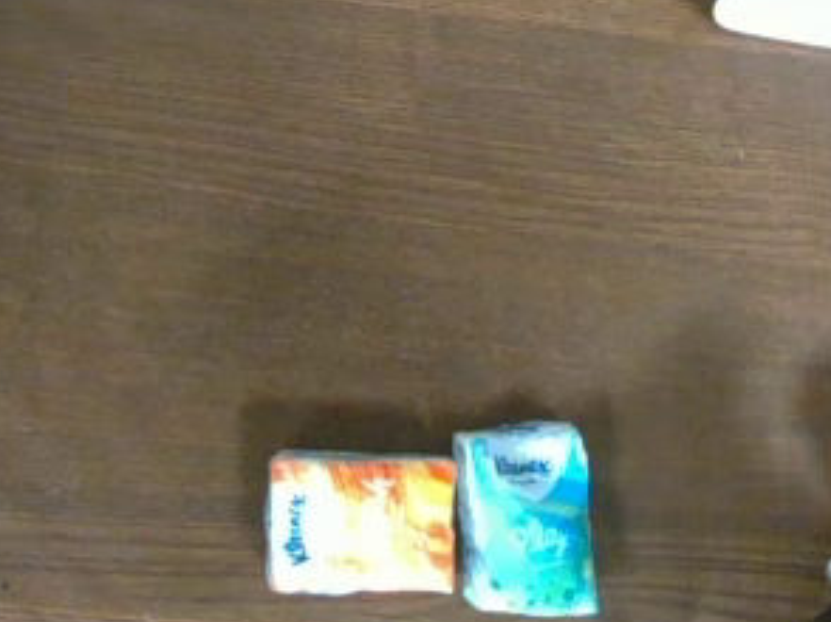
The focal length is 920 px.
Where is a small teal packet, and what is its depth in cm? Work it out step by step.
Position in the image: (521, 462)
Opposite edges: (522, 425), (531, 615)
Apparent size = √((531 - 522)² + (615 - 425)²) = 190 px
Actual size ≈ 7.3 cm
Distance from the camera = focal length × actual size / apparent size = 920 × 7.3 / 190 = 35.3 cm
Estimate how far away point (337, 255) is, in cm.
41.6
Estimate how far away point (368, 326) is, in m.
0.410
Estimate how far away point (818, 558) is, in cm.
40.7
